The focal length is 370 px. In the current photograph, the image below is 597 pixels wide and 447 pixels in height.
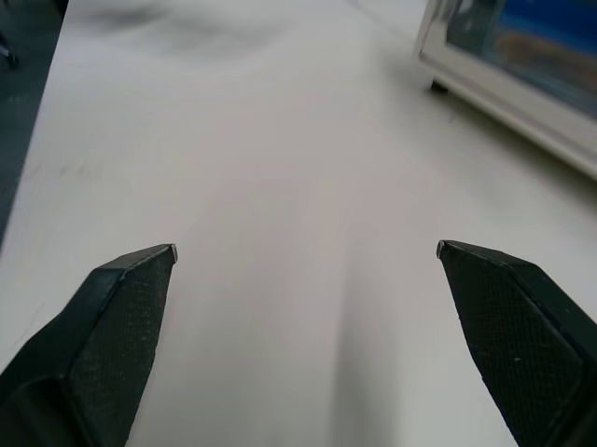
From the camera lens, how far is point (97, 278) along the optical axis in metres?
0.070

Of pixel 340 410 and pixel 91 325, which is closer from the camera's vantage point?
pixel 91 325

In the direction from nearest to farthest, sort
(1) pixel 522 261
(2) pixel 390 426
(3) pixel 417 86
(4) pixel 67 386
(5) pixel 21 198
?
(4) pixel 67 386
(1) pixel 522 261
(2) pixel 390 426
(5) pixel 21 198
(3) pixel 417 86

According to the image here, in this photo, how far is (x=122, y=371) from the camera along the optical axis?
68 millimetres

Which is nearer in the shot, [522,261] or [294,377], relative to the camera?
[522,261]

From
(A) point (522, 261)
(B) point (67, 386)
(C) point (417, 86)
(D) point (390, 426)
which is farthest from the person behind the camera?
(C) point (417, 86)

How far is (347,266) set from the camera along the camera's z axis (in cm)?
17.7

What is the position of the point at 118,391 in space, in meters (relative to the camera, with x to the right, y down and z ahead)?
(-0.032, 0.030, 0.066)

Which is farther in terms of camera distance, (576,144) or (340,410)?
(576,144)

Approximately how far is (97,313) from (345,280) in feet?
0.409

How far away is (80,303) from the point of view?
0.065 meters

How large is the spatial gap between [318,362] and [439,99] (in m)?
0.255

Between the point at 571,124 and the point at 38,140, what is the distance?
0.331 m

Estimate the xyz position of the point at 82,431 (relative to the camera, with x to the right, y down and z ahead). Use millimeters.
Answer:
(-33, 33, 57)

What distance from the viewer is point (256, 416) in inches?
5.08

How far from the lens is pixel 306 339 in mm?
154

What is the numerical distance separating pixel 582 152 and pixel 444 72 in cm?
11.5

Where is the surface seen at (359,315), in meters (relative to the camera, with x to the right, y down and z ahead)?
(0.029, 0.041, 0.162)

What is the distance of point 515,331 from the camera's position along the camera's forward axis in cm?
6.9

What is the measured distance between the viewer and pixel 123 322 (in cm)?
6.9

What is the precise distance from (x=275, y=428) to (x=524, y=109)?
24.8 centimetres

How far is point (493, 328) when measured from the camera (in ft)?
0.247

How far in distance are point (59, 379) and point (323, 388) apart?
0.107 meters
